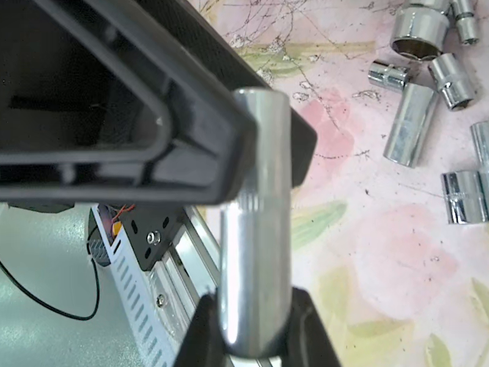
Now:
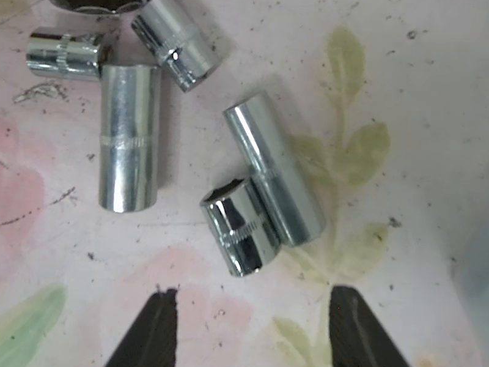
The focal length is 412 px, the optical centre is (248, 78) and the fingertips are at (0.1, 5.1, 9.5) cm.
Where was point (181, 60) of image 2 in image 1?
[451, 89]
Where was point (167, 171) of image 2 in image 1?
[425, 157]
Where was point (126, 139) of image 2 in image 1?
[403, 121]
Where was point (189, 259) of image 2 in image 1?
[424, 215]
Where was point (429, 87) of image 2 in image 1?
out of view
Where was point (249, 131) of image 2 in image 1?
[482, 140]
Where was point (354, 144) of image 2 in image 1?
out of view
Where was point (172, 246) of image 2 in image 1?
[415, 204]
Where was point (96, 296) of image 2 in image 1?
[362, 216]
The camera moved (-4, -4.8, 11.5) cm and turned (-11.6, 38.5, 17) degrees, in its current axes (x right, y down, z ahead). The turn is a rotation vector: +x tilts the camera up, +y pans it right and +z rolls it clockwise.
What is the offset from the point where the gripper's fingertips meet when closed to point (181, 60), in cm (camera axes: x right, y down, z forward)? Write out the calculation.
In image 1: (451, 89)
Lens distortion: small
Without the rotation = (451, 89) rotated by (11.6, -38.5, -17) degrees = (145, -11)
Parallax in y = -11 − 60 = -71 px
Pixels from centre = -11 − 78 = -89 px
Depth = (focal length × move down − pixels from centre × move ahead) ÷ parallax = (412 × (-4.8) − (-89) × 11.5) ÷ (-71) = (-1977.6 − (-1023.5)) ÷ (-71) = -954.1 ÷ (-71) = 13.4 cm
Right of the camera = (x − centre x) × depth ÷ focal length = (181 − 248) × 13.4 ÷ 412 = -2.2 cm
Down from the camera = (y − centre y) × depth ÷ focal length = (60 − 78) × 13.4 ÷ 412 = -0.6 cm
From the fingertips = (right, down, depth) − fingertips = (-2.2, -0.6, 13.4) − (0.1, 5.1, 9.5) = (-2.3, -5.7, 3.9) cm
Between the fingers? no
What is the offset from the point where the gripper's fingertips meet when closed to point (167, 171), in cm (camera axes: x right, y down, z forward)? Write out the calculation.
In image 1: (425, 157)
Lens distortion: small
Without the rotation = (425, 157) rotated by (11.6, -38.5, -17) degrees = (140, 58)
Parallax in y = 58 − 171 = -113 px
Pixels from centre = 58 − 78 = -20 px
Depth = (focal length × move down − pixels from centre × move ahead) ÷ parallax = (412 × (-4.8) − (-20) × 11.5) ÷ (-113) = (-1977.6 − (-230)) ÷ (-113) = -1747.6 ÷ (-113) = 15.5 cm
Right of the camera ≈ -3.1 cm
Down from the camera ≈ 3.3 cm
From the fingertips = (right, down, depth) − fingertips = (-3.1, 3.3, 15.5) − (0.1, 5.1, 9.5) = (-3.2, -1.8, 6.0) cm
Between the fingers? no
